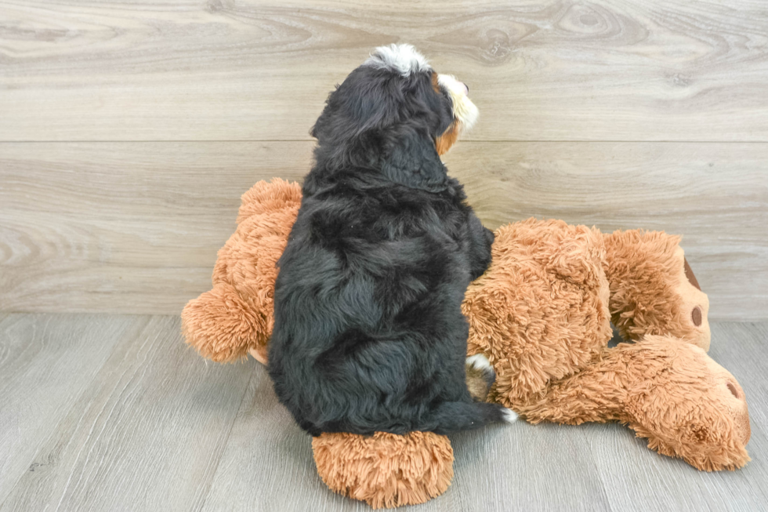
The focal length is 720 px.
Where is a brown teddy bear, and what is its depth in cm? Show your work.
Position in the image: (519, 343)
Edge pixels: (182, 316), (734, 379)
Span in the image = sqrt((734 - 182)^2 + (379 - 316)^2) = 556 px
Real span: about 47.4 cm
Depth = focal length * real span / span in the image = 720 * 47.4 / 556 = 61.4 cm
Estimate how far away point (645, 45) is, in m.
0.69
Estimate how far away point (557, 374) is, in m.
0.62
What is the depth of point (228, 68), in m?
0.72
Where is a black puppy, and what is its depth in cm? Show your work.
Position in the image: (382, 261)
Edge pixels: (369, 433), (400, 45)
Span in the image = sqrt((400 - 369)^2 + (433 - 45)^2) = 389 px
Real span: about 30.2 cm
Depth = focal length * real span / span in the image = 720 * 30.2 / 389 = 55.9 cm
